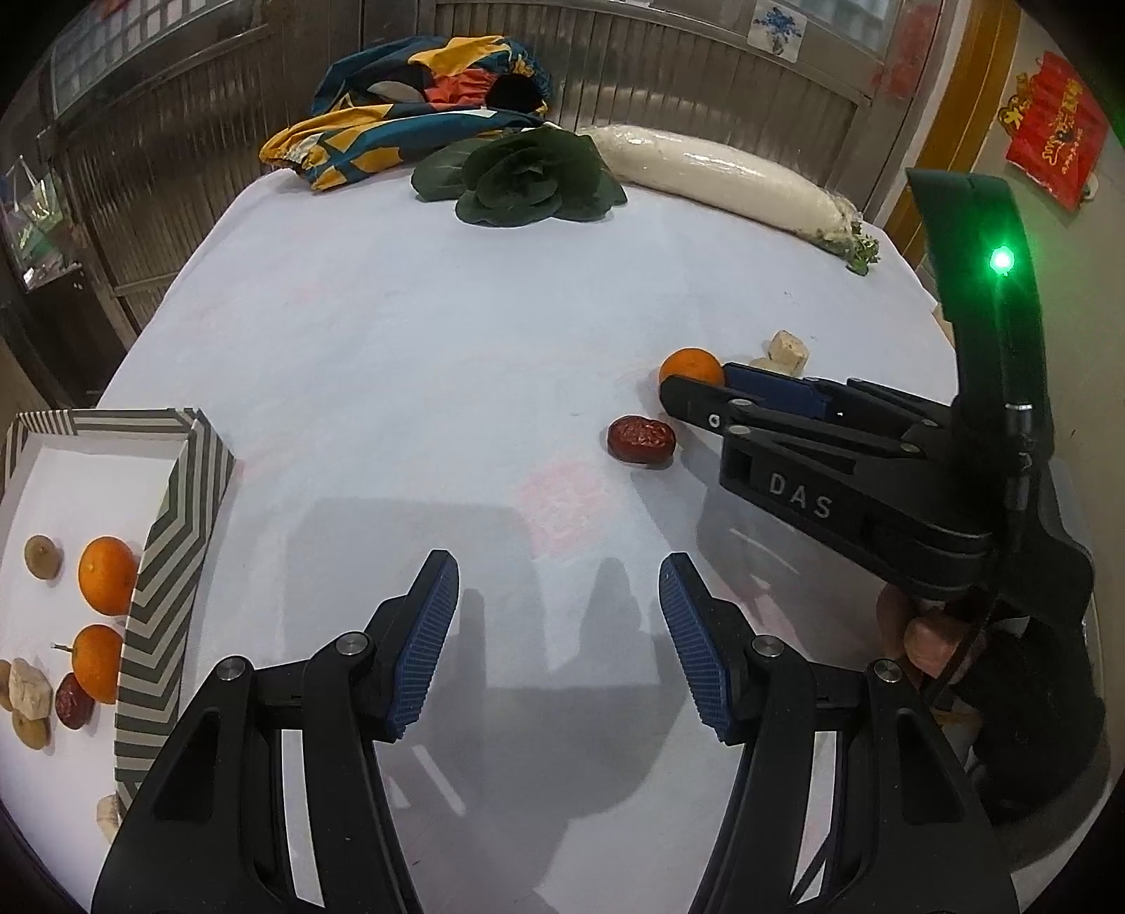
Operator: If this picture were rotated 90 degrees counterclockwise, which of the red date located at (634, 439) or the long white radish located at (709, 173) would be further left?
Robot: the long white radish
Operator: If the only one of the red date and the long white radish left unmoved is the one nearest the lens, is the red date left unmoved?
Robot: yes
